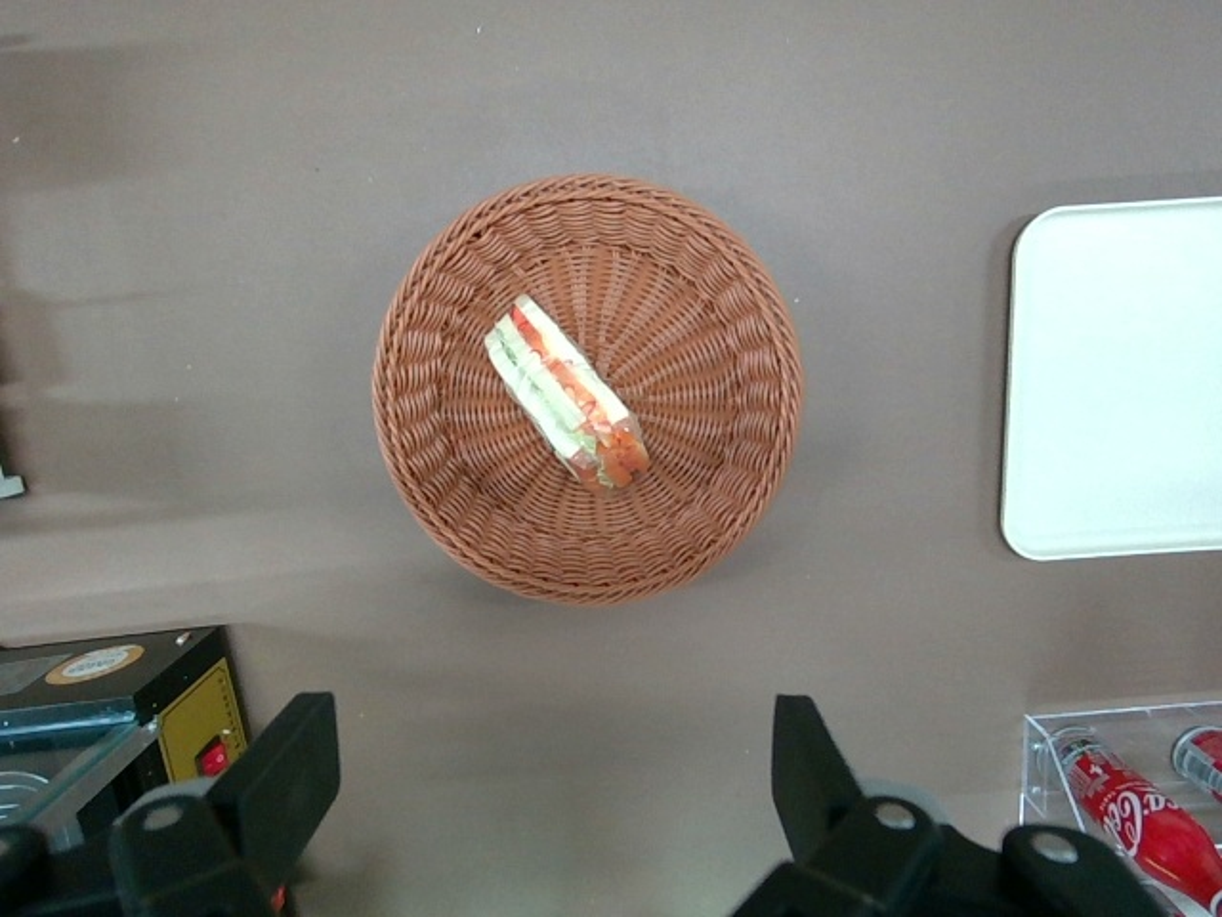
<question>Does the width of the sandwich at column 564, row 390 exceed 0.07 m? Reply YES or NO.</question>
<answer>NO</answer>
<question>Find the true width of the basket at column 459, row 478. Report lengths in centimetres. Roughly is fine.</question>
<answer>Around 29 cm across.</answer>
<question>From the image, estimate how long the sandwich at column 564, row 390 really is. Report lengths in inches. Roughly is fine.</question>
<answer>Maybe 6 in.</answer>
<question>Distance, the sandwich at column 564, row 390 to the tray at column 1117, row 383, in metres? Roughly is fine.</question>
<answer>I get 0.42 m.</answer>
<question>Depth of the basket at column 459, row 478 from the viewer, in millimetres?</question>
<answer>The basket at column 459, row 478 sits about 556 mm away.</answer>
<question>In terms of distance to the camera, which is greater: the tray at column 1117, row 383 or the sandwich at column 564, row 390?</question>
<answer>The tray, it's more distant.</answer>
